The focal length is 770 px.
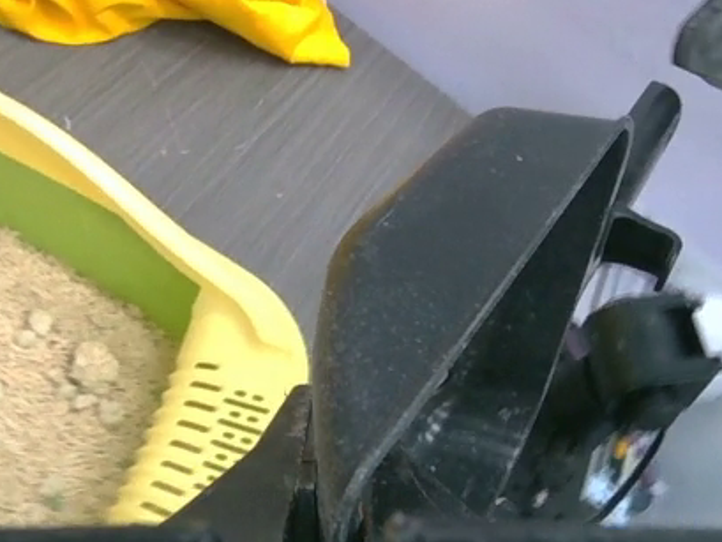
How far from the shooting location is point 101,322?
46.8 cm

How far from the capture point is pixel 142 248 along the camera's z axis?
436 millimetres

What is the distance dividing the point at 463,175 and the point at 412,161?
1.971 feet

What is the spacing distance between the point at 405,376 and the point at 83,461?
1.265 feet

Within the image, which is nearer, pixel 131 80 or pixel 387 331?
pixel 387 331

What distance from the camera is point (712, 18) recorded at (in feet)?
0.813

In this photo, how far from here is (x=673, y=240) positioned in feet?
1.015

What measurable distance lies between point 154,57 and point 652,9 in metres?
0.435

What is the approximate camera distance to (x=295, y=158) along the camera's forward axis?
650mm

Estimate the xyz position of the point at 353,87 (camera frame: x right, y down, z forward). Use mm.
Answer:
(-7, -174, 735)

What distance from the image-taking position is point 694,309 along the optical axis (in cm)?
52.2

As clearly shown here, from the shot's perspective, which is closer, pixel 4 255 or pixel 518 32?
pixel 4 255

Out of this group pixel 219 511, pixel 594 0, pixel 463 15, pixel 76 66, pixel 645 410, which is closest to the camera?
pixel 219 511

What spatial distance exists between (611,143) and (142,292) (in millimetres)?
379

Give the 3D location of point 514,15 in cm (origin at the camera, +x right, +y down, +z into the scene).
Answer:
(14.5, -24.2, 73.8)

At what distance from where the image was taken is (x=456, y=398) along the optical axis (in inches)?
7.10

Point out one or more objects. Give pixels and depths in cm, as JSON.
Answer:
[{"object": "scoop", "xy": [475, 278], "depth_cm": 10.4}, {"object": "litter box", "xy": [237, 343], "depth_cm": 42.1}]

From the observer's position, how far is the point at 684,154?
2.516 feet
